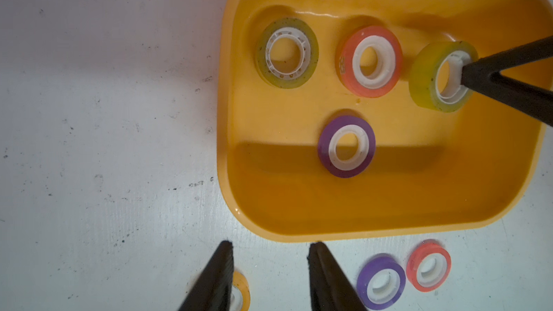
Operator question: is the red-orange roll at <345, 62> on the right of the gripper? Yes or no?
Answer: yes
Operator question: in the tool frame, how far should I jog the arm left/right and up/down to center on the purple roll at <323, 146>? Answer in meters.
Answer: 0.048 m to the right; 0.023 m down
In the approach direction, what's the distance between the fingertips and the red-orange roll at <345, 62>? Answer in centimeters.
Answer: 13.2 cm
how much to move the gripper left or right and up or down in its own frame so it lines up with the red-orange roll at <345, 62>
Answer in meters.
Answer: 0.063 m to the right; 0.044 m up
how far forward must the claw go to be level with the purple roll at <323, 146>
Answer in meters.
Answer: 0.115 m
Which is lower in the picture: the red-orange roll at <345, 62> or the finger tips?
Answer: the finger tips
